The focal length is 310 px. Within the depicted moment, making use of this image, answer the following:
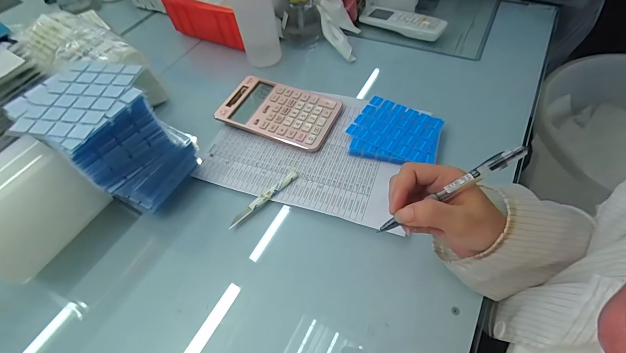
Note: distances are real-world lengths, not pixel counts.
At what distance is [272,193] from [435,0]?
0.54m

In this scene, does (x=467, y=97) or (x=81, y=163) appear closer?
(x=81, y=163)

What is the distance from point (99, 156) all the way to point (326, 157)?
0.868ft

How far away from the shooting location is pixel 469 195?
266mm

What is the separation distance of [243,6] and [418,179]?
0.42 metres

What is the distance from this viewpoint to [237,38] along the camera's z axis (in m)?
0.57

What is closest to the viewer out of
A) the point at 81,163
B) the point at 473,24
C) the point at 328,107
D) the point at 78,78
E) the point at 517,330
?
the point at 517,330

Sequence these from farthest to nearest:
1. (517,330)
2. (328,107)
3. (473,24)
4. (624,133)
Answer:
(624,133)
(473,24)
(328,107)
(517,330)

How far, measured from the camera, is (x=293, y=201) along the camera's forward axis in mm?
398

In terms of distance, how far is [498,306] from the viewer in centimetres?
32.3

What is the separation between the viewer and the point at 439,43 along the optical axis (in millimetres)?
540

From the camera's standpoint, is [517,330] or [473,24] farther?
[473,24]

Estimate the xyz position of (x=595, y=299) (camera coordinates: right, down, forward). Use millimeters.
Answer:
(185, 80, 204)

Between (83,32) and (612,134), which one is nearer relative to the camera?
(83,32)

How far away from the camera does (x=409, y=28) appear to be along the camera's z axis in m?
0.56

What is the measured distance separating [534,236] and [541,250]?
0.02 metres

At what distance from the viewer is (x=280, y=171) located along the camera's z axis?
0.43 m

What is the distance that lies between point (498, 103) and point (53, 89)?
2.374 ft

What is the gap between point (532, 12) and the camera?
0.59 metres

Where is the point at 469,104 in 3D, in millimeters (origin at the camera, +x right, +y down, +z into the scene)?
(315, -145, 626)

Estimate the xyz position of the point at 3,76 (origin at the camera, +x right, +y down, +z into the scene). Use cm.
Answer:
(-35.6, -11.5, 35.9)

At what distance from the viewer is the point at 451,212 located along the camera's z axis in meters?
0.25

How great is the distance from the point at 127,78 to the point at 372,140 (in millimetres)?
305
